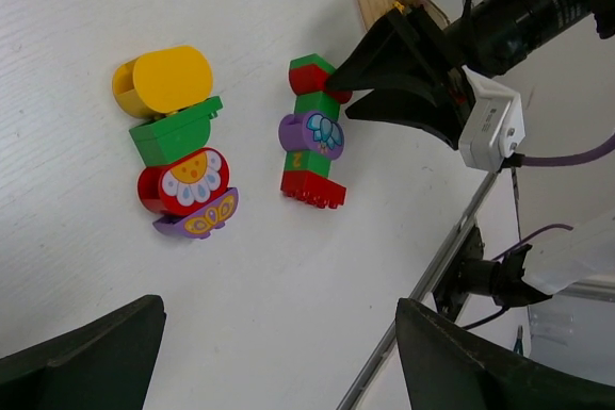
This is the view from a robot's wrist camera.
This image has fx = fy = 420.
- Is the green brick @ 302,160 leftwards compared to the claw? Answer yes or no.
- no
- I'm aiming for the red lego brick @ 302,185: left or right from here? Reply in plain English.
- Pretty sure it's right.
- Tell me the along-axis distance from the gripper's tips to the green brick @ 302,160. I need it in cm. Reply in plain English.
- 24.4 cm from the fingertips.
- What's the remaining forward stroke to the red lego brick @ 302,185? I need it in cm. Reply in plain English.
- Around 22.3 cm to go.
